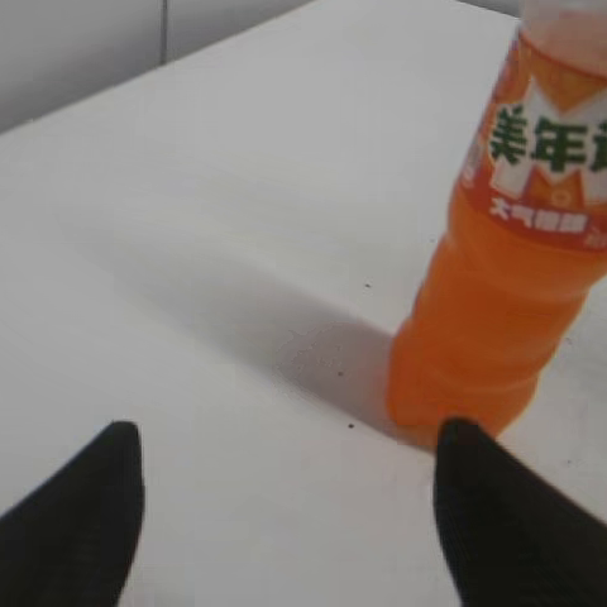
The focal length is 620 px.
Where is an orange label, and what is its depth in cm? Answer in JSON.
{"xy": [574, 154], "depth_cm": 18.1}
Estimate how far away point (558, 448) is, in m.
0.259
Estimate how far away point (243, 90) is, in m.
0.467
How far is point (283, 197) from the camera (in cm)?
36.9
